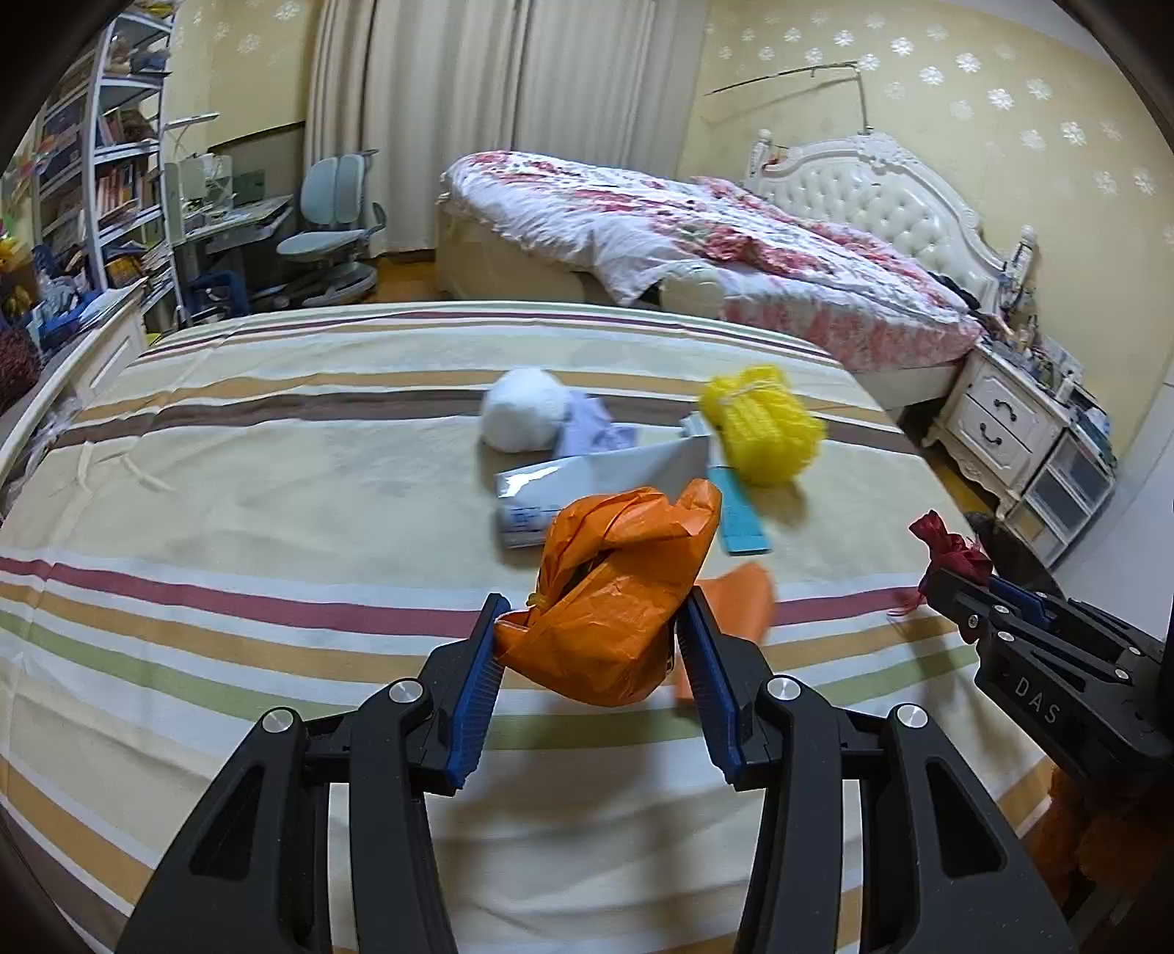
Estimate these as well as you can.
Which way does the orange plastic bag at (621, 561) need to move relative to the camera to reach the striped bedcover at (266, 521), farther or closer? -> Farther.
Would you say the orange plastic bag at (621, 561) is wider than 0.01 metres? -> Yes.
Is the white nightstand at (972, 425) a place that the striped bedcover at (266, 521) reaches by moving closer to the camera or farther from the camera? -> Farther.
Judging by the photo, is the white nightstand at (972, 425) more to the left or more to the right than the orange plastic bag at (621, 561)? -> Right.
